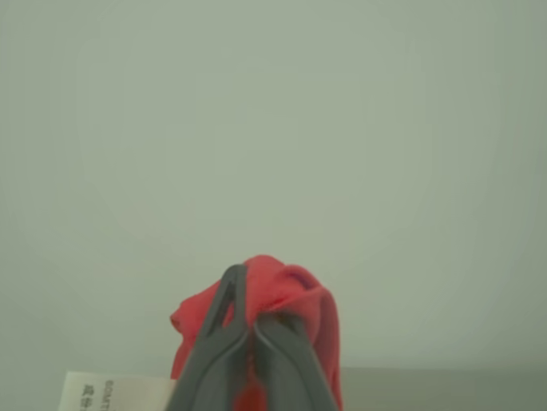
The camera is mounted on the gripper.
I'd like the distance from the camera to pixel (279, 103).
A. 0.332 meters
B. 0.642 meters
B
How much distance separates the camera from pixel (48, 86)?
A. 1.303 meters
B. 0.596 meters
B
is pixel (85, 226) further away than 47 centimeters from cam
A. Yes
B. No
A
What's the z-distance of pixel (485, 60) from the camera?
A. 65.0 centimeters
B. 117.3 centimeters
A
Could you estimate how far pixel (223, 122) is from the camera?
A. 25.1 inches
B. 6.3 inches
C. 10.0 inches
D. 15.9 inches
A
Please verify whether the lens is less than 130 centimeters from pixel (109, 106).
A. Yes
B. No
A
